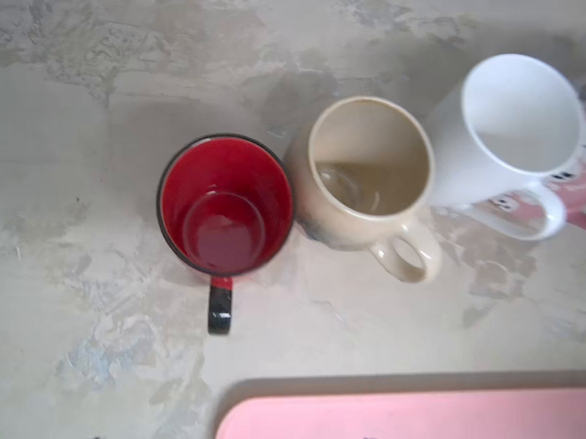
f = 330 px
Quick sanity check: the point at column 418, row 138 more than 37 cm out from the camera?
No
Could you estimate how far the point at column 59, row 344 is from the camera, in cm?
23.4 cm
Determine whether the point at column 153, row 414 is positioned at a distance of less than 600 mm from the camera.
Yes
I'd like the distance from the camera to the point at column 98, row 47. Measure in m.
0.308 m
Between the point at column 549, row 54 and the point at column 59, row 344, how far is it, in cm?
54.8 cm
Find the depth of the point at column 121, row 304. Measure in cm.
25.3 cm
